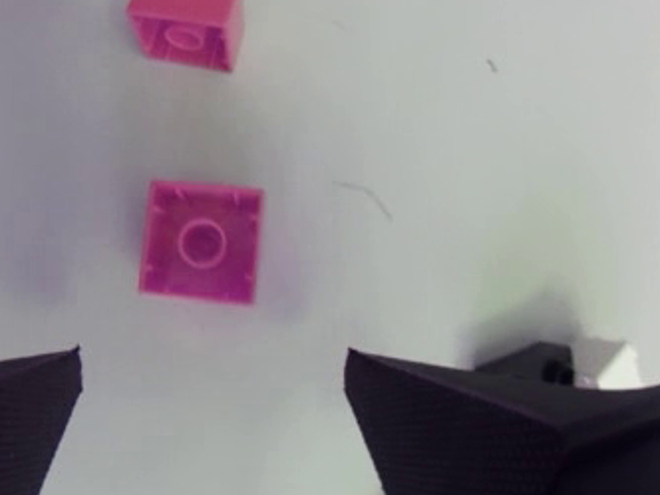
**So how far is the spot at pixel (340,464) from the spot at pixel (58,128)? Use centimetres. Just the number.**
15.1

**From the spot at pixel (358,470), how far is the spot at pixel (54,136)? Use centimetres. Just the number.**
15.6

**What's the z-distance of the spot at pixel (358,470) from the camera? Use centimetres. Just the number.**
14.0

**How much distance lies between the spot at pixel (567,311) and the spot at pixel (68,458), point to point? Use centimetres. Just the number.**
18.9

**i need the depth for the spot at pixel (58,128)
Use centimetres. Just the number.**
13.2

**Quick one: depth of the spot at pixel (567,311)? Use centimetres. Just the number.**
15.8

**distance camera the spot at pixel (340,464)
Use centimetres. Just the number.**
13.9

